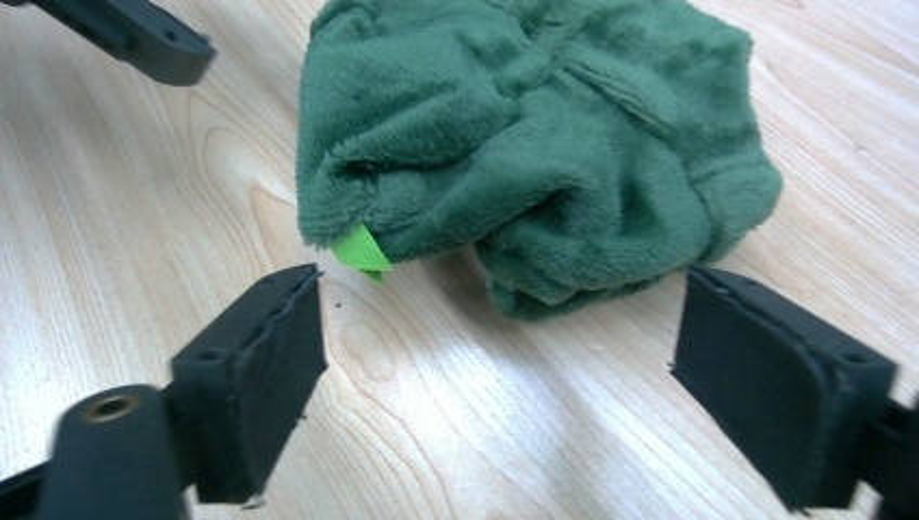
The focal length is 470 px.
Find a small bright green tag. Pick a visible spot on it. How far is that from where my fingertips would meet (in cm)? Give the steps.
Where the fingertips would meet: pixel (495, 296), depth: about 11.2 cm
Small bright green tag: pixel (360, 254), depth: about 12.6 cm
Ahead = object depth - fingertip depth = 12.6 - 11.2 = 1.4 cm
Right of the fingertips: about -3.5 cm
Down from the fingertips: about -1.0 cm
Straight-line distance = sqrt(ahead^2 + right^2 + down^2) = sqrt(1.4^2 + (-3.5)^2 + (-1.0)^2) = 3.9 cm
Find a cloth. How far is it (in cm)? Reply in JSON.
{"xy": [532, 152], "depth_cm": 12.8}
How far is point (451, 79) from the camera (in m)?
0.132
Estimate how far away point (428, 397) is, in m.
0.153
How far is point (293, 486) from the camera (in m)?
0.141
